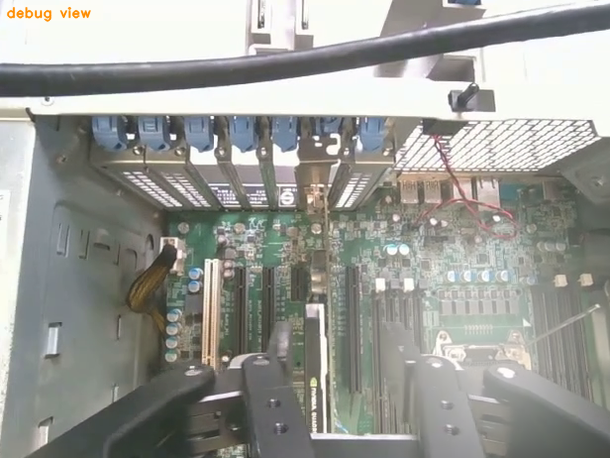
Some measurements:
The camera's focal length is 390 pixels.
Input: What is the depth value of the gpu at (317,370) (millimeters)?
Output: ~206 millimetres
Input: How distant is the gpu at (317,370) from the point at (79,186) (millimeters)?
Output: ~148 millimetres
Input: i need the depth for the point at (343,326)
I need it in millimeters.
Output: ~285 millimetres
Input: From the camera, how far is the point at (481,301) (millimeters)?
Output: ~287 millimetres
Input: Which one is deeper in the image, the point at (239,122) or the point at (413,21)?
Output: the point at (413,21)
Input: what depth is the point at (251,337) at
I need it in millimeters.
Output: ~281 millimetres
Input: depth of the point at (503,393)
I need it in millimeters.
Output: ~96 millimetres
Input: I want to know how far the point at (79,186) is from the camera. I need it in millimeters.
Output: ~181 millimetres
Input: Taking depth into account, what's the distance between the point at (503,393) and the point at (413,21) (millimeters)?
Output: ~298 millimetres
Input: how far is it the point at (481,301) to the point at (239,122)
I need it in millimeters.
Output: ~220 millimetres
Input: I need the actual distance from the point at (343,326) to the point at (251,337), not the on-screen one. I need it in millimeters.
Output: ~67 millimetres
